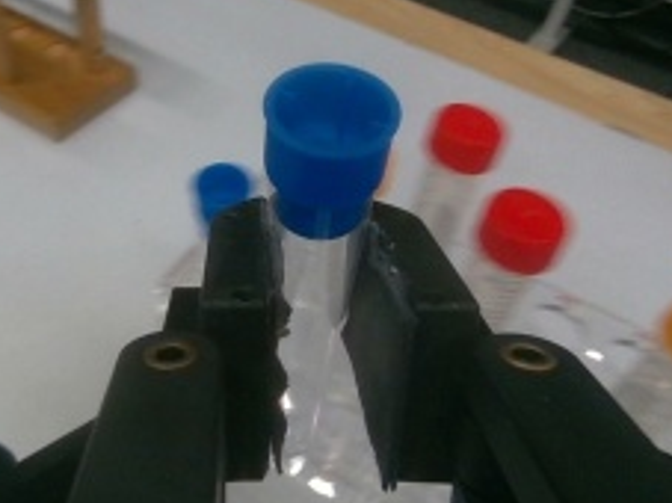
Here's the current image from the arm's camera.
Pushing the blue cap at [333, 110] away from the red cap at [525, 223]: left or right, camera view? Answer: left
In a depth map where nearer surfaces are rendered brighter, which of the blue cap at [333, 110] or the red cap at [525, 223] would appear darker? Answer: the red cap
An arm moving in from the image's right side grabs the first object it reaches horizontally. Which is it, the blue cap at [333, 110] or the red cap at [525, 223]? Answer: the red cap
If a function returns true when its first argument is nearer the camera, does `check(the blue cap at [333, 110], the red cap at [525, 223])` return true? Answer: yes
